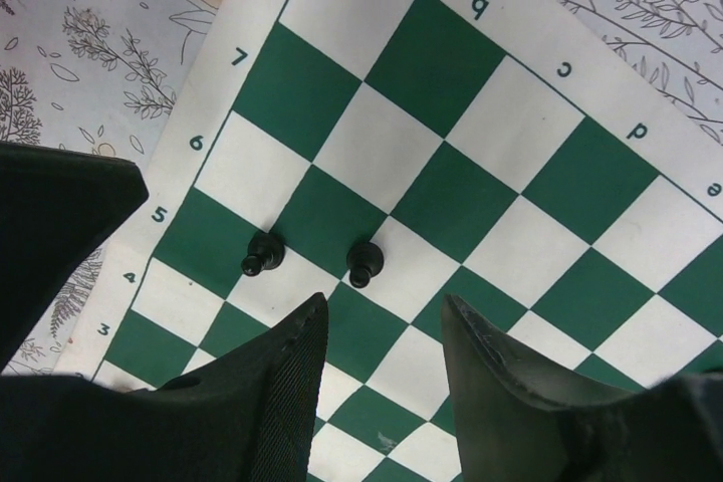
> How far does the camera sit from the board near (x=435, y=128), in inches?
6 in
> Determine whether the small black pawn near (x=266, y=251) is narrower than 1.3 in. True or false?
True
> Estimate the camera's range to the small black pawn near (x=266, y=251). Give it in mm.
178 mm
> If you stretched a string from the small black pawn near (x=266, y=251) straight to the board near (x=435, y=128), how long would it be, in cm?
8 cm
